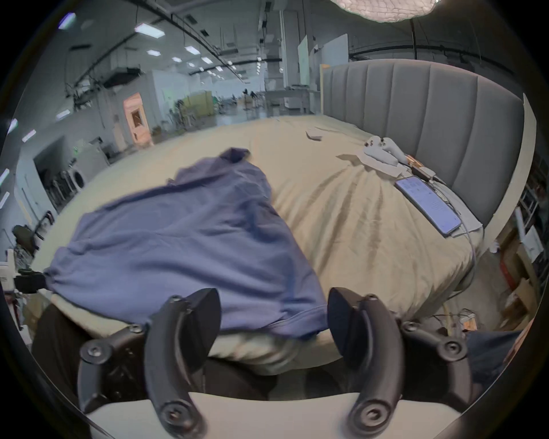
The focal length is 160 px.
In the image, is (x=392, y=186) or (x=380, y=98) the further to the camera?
(x=380, y=98)

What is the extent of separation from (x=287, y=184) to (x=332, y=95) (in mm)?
878

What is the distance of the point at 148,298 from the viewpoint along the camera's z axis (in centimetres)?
14.0

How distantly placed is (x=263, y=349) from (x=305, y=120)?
3.125 feet

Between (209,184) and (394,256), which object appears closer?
(394,256)

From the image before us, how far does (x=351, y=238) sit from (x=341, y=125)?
70.1cm

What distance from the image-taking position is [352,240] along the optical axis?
195 mm

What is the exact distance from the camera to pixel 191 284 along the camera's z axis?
142mm

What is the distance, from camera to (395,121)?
407 mm

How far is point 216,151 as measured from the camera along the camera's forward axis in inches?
19.03

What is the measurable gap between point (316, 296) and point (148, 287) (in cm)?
19.3

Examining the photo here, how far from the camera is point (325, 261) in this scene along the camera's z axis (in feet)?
0.581

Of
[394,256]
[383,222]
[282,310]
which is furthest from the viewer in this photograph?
[383,222]

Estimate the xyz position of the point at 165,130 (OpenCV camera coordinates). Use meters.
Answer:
(-4.366, -3.585, 4.899)

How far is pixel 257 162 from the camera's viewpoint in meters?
0.385

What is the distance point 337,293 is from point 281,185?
0.810ft

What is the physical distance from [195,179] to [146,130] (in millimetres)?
7949

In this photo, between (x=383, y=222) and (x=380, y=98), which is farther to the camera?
(x=380, y=98)

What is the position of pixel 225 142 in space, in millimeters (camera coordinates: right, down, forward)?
(-187, -295, 559)

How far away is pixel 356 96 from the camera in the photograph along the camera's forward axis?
1.821 feet

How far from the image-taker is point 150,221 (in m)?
0.248

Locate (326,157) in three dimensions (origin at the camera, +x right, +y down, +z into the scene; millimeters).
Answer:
(134, -159, 385)

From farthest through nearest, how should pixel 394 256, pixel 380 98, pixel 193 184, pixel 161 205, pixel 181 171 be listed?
pixel 380 98 > pixel 181 171 > pixel 193 184 > pixel 161 205 > pixel 394 256
